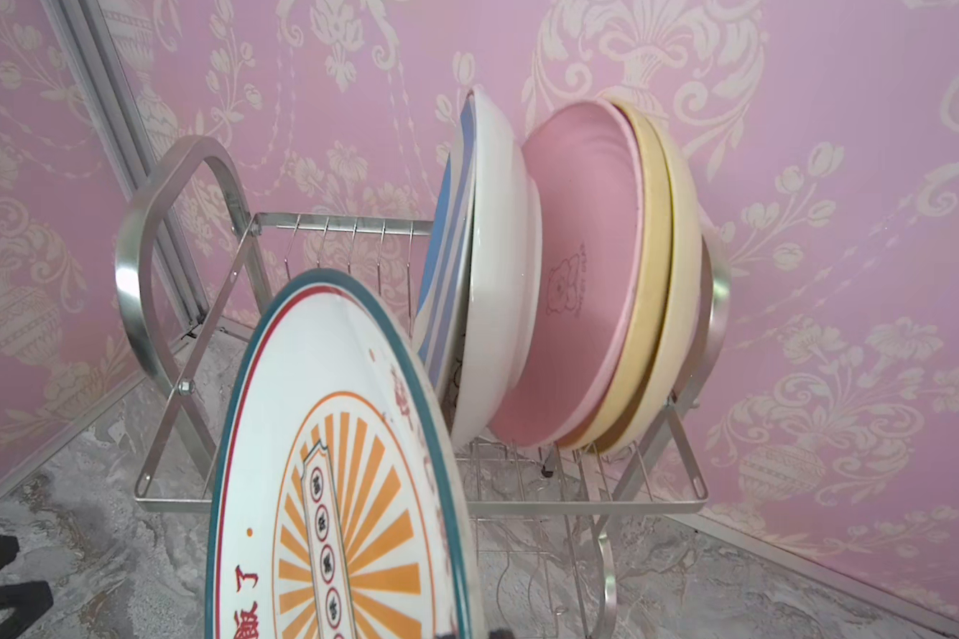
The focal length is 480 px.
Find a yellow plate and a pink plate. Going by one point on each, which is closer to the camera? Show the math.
Yellow plate: at (656, 237), depth ≈ 21.6 cm
Pink plate: at (580, 150), depth ≈ 30.0 cm
Compare the depths: 21.6 < 30.0
Answer: yellow plate
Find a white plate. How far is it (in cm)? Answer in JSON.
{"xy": [340, 539], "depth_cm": 15.2}
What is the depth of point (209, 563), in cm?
20.7
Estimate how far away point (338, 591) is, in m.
0.151
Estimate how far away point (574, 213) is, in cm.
31.0
